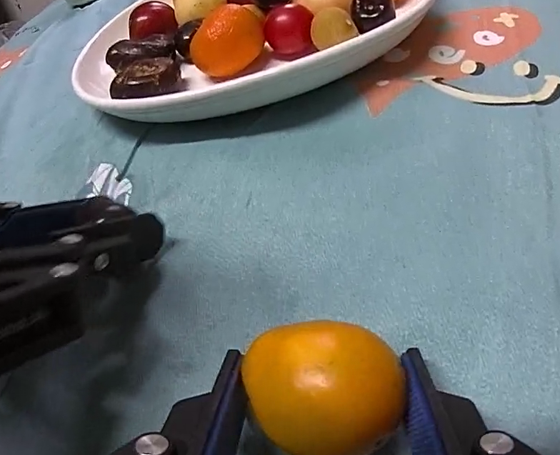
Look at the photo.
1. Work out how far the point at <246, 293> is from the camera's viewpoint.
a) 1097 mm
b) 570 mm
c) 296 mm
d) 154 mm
d
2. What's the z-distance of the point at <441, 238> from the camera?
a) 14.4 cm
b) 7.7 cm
a
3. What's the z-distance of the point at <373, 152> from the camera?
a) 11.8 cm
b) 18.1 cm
b
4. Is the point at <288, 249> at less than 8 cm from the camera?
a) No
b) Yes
a
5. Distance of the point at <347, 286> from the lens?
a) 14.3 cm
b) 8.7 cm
a
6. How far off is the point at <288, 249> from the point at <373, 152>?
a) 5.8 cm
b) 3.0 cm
a
